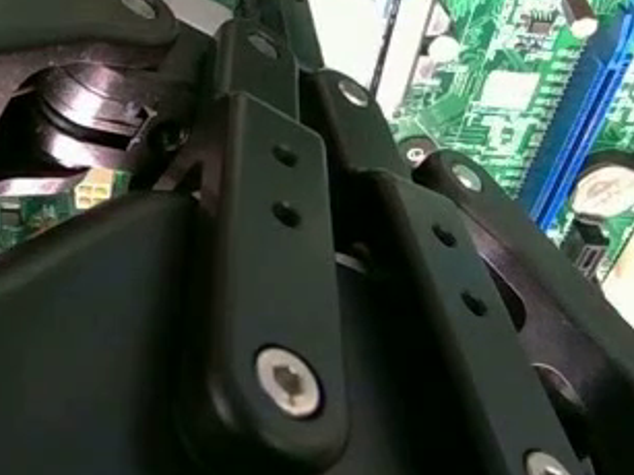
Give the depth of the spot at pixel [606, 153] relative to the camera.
24.6 cm
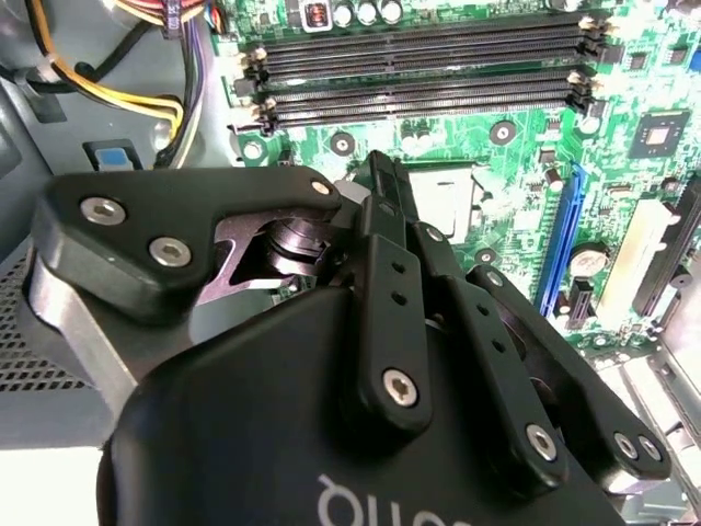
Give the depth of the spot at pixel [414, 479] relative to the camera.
6.4 cm
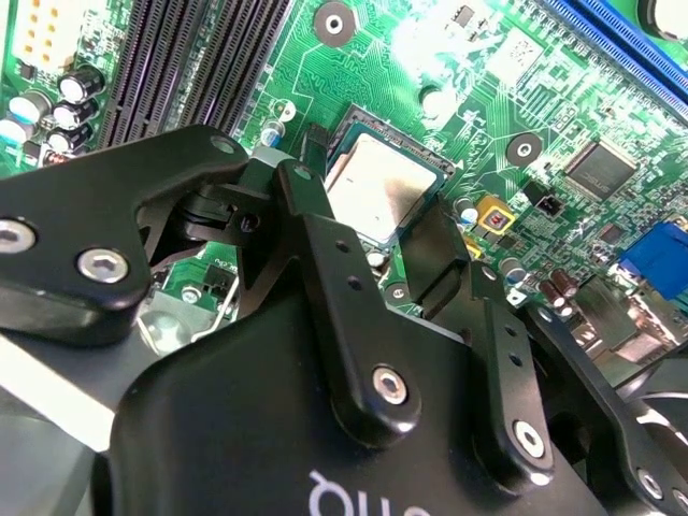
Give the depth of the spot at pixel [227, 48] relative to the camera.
12.1 cm
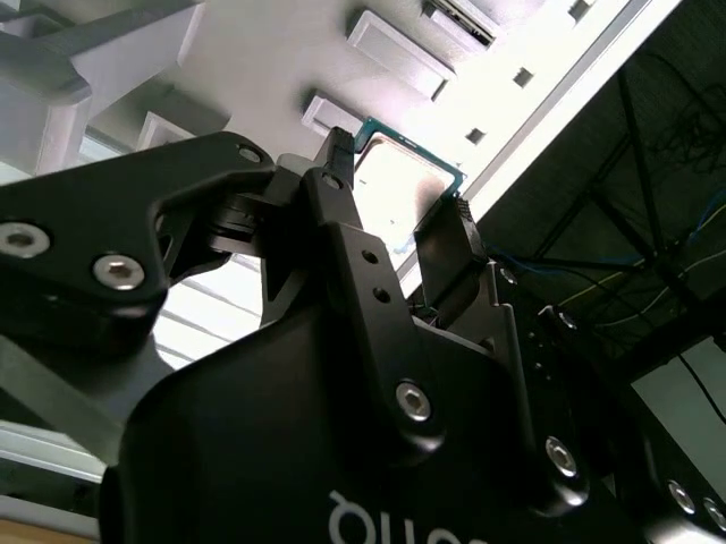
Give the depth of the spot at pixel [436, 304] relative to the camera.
14.2 cm
